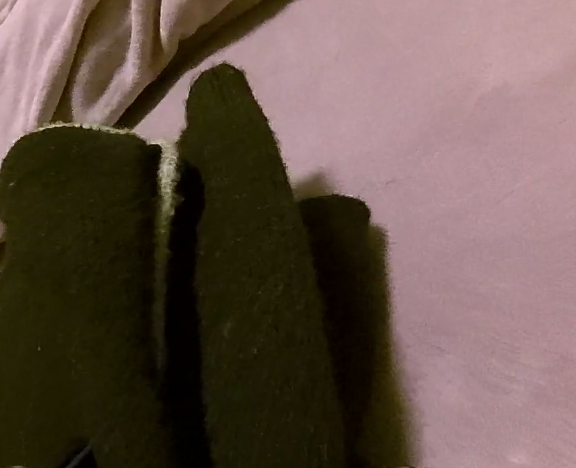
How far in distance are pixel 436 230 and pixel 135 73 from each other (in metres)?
0.288

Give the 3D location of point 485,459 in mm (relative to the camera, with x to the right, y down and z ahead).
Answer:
(41, 42, 85)

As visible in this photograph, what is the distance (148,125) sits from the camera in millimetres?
311

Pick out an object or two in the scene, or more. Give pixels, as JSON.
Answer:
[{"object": "garment", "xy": [93, 305]}]

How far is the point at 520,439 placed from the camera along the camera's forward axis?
0.083m

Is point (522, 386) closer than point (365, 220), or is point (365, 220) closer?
point (522, 386)

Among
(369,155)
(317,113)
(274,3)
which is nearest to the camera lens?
(369,155)

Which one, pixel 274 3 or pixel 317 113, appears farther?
pixel 274 3

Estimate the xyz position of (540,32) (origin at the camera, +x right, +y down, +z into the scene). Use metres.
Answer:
(0.087, -0.071, 0.143)

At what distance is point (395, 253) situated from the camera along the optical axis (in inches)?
5.17

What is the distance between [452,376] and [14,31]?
1.434 feet

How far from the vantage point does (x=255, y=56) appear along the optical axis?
0.871 feet

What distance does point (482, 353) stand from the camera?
100mm

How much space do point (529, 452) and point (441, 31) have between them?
0.153m

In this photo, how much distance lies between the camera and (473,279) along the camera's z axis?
11.2 centimetres

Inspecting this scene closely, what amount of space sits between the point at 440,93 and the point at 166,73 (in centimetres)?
24.7

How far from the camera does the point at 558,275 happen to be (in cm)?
9.9

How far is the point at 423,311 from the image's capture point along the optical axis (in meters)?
0.115
